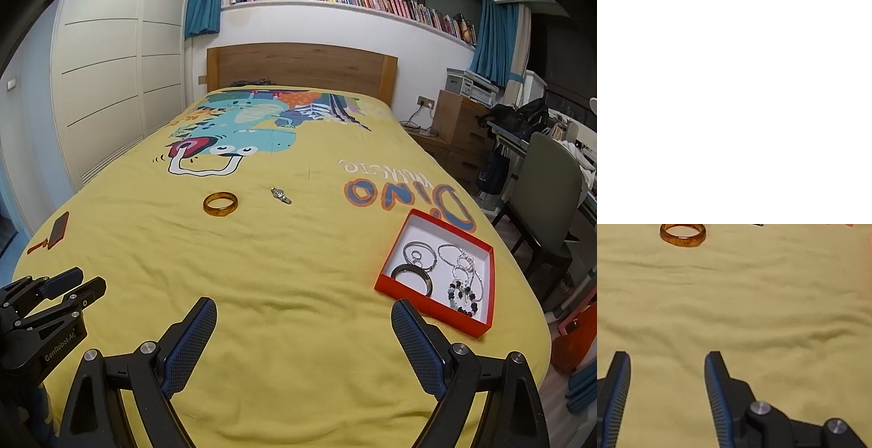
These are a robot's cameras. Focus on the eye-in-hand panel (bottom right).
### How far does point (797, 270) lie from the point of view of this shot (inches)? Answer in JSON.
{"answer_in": 14.8}

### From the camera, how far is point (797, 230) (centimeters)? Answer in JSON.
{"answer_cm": 44.2}

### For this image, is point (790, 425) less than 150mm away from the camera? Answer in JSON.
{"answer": true}

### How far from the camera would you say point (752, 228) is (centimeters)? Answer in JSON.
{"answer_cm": 42.9}

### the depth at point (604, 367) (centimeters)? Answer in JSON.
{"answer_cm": 25.6}

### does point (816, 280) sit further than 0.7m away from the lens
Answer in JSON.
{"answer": false}

